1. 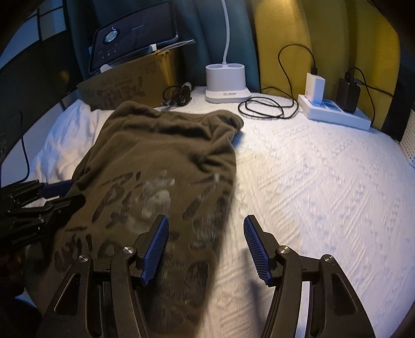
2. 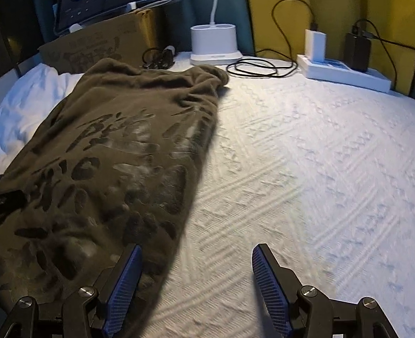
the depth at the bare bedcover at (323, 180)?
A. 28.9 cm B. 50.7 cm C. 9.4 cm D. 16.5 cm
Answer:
D.
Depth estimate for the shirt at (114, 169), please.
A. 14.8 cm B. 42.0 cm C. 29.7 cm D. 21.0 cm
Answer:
A.
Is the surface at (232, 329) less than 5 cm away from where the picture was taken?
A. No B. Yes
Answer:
A.
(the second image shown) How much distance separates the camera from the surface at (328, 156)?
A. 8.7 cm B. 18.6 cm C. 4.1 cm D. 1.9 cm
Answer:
B.
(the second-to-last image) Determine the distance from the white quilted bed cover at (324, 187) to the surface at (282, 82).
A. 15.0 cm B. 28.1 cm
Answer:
B.
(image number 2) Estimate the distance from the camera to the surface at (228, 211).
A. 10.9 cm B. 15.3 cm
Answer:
B.
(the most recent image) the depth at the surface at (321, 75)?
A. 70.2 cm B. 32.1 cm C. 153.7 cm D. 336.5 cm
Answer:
B.
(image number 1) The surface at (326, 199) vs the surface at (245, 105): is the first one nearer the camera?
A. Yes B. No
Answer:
A.
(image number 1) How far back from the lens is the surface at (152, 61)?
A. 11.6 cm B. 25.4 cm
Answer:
B.
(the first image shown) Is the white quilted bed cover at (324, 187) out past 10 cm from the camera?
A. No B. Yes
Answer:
B.
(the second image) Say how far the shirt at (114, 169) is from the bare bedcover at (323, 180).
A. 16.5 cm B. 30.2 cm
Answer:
A.
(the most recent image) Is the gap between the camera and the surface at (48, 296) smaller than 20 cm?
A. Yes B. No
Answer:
A.
